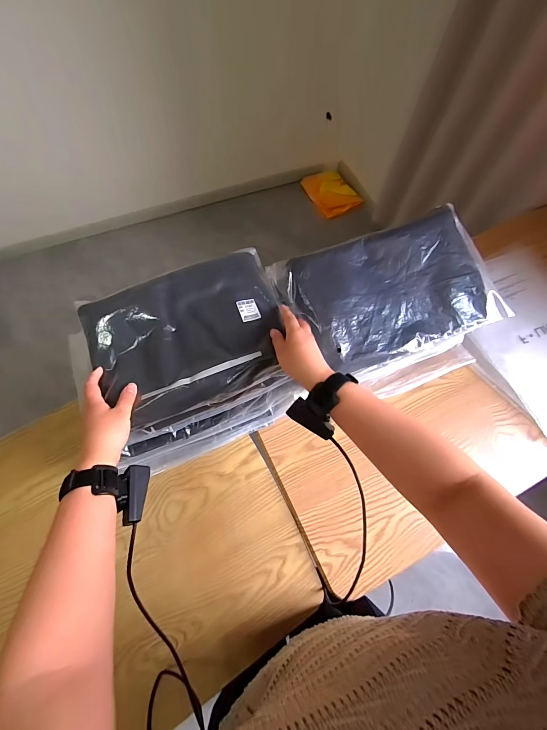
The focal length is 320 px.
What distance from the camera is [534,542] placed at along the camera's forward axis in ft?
0.820

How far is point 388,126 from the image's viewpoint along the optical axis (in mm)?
1685

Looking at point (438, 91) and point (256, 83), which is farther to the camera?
point (256, 83)

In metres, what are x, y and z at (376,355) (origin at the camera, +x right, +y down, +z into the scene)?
(0.171, -0.016, 0.530)

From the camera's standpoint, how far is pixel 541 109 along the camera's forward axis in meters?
0.920

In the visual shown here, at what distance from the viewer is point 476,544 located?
0.287m

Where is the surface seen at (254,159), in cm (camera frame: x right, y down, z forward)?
(-12.1, -133.5, 206.8)

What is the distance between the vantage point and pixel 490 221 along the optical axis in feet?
3.965

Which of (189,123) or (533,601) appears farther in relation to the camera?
(189,123)

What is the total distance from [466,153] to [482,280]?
3.125ft

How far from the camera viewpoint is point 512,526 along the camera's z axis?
263 mm

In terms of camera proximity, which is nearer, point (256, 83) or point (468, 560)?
point (468, 560)

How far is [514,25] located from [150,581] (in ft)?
5.482

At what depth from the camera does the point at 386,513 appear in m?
0.619

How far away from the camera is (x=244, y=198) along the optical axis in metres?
2.183

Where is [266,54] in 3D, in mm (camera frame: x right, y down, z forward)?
(-37, -1664, 1709)

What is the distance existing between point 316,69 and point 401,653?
2338 millimetres

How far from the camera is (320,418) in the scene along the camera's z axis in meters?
0.442

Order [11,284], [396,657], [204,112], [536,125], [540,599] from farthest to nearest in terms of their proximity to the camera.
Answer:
[204,112] → [11,284] → [536,125] → [396,657] → [540,599]

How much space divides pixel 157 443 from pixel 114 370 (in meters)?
0.151

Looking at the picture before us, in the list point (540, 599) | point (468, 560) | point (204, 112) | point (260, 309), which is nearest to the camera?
point (540, 599)

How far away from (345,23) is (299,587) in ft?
7.380

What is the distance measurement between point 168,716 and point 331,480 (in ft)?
1.518
